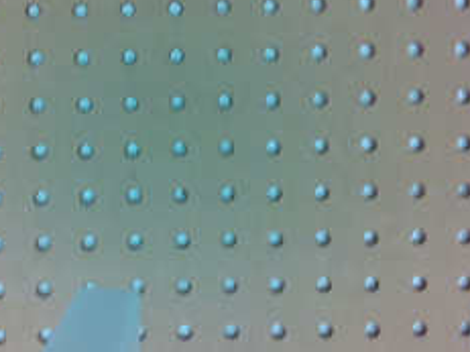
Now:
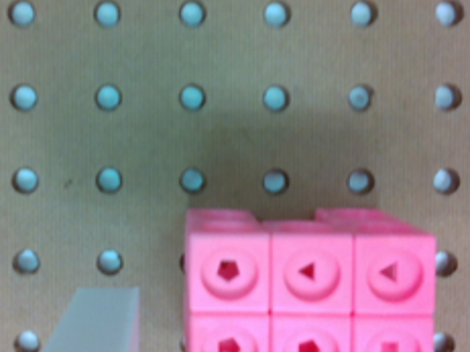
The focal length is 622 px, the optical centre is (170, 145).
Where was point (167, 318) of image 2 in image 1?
out of view
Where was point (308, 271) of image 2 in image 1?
out of view
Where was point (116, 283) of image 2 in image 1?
out of view
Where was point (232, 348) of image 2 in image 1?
out of view
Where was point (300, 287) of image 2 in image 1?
out of view
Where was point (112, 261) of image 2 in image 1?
out of view
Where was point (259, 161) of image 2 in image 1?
out of view
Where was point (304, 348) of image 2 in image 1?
out of view
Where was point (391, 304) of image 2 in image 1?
out of view
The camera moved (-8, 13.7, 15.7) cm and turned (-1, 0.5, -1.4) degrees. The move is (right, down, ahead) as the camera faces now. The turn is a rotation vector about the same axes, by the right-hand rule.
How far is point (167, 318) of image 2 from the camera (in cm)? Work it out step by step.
Match in image 1: out of view, so can't triangulate
Depth ≈ 19.1 cm
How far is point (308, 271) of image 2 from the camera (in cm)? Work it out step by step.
Match in image 1: out of view, so can't triangulate
Depth ≈ 15.3 cm
